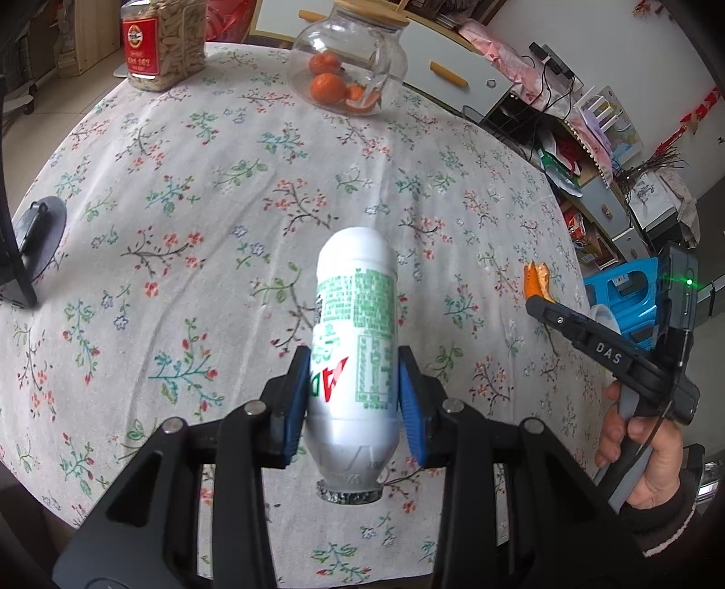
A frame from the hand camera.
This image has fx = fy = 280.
**Question:** Jaw opening for the white plastic drink bottle (centimetres)?
**Answer:** about 3.3 cm

**Question:** what is distance of the white plastic drink bottle to the camera
I need it in centimetres.
**Answer:** about 8.4 cm

